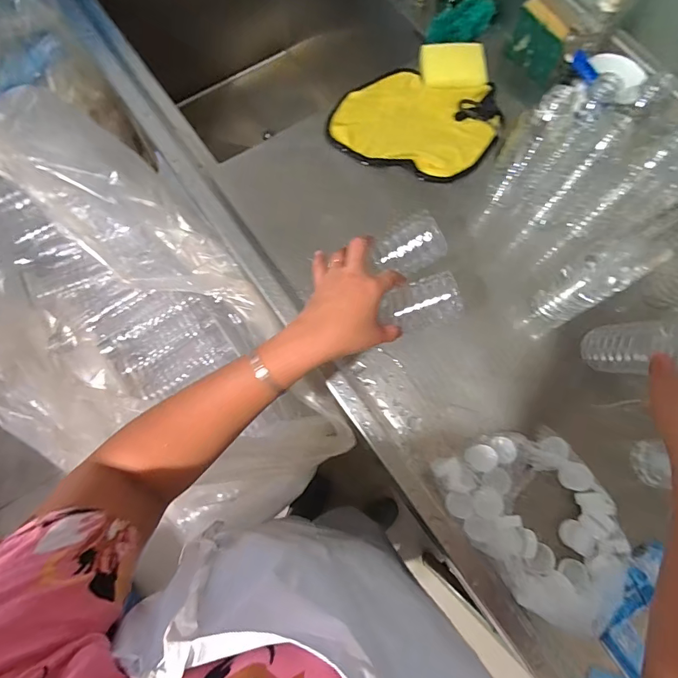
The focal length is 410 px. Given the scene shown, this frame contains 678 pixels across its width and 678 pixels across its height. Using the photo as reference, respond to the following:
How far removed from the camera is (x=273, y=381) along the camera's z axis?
378mm

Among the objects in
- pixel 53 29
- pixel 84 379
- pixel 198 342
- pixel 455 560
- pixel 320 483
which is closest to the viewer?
pixel 455 560

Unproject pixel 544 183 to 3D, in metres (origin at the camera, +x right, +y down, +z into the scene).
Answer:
(0.292, -0.221, 0.587)

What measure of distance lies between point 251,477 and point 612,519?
0.419 m

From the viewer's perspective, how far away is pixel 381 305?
47.5 centimetres

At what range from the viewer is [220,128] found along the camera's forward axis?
3.664 ft

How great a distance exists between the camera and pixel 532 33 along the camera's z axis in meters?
0.657

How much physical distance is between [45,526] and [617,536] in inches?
21.50

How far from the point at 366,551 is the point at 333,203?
1.539 feet

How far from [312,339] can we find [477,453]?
0.858 feet

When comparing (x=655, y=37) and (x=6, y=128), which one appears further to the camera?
(x=655, y=37)

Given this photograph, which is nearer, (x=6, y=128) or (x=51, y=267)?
(x=6, y=128)

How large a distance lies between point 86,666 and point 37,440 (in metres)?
0.456

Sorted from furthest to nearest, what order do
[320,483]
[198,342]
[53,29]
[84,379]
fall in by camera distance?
[320,483] → [53,29] → [198,342] → [84,379]

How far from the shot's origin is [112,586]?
25.3 centimetres

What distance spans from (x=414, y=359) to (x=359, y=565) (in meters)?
0.268

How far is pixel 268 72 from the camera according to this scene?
1087 millimetres

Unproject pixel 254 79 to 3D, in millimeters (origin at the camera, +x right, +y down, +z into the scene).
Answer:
(-221, -679, 1082)

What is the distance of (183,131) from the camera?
2.101 ft

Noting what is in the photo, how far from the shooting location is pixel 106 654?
193 millimetres

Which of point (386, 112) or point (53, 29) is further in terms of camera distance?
point (53, 29)

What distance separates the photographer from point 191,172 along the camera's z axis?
619mm

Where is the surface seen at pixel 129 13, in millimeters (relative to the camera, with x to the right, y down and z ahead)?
(-621, -964, 1227)
